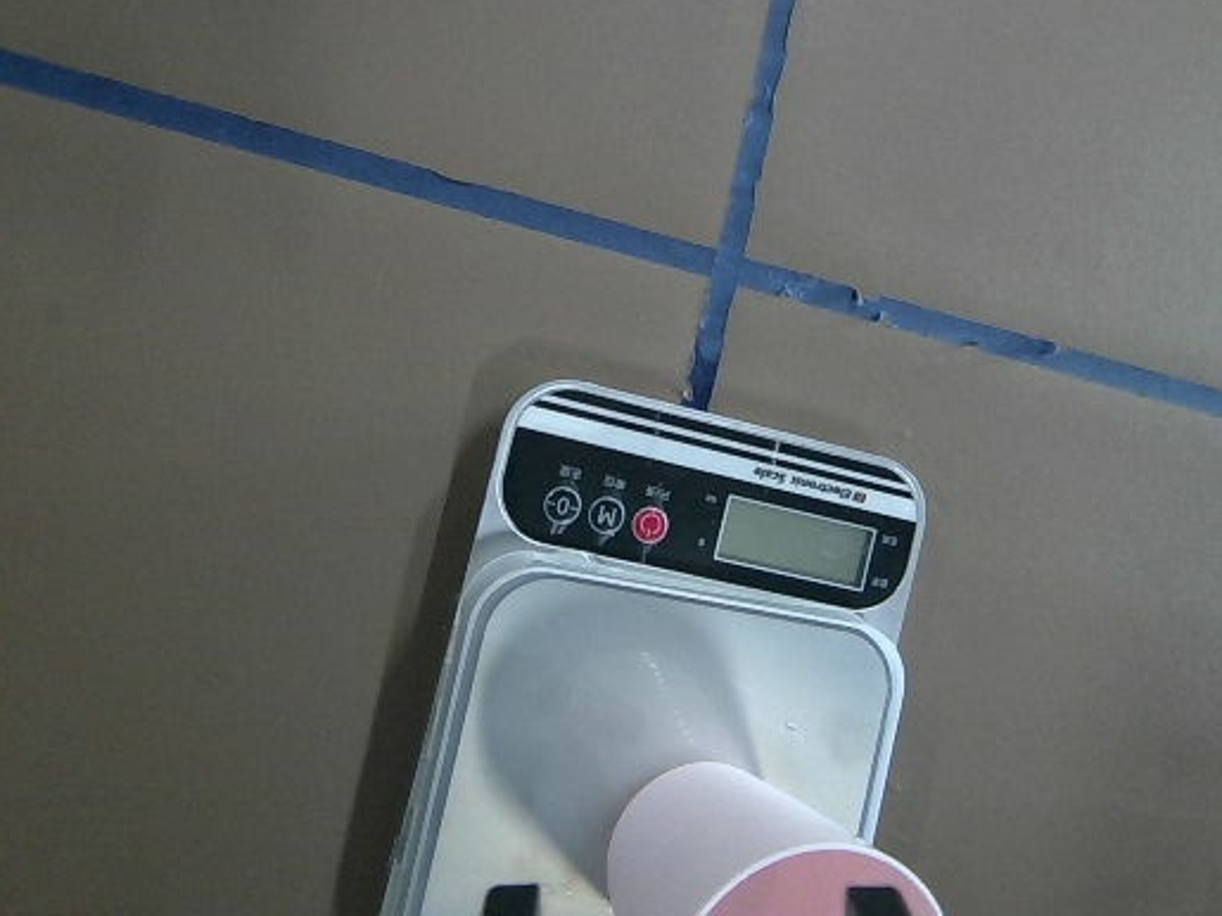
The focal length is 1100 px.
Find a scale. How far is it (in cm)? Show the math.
Position in the image: (689, 577)
Edges: (450, 638), (892, 752)
Size in the image = sqrt((892 - 450)^2 + (752 - 638)^2) = 456 px
Real size ≈ 14.8 cm
Depth = focal length * real size / size in the image = 1100 * 14.8 / 456 = 35.7 cm
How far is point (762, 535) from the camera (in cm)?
36.1
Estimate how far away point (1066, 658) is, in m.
0.41
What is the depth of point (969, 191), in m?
0.40
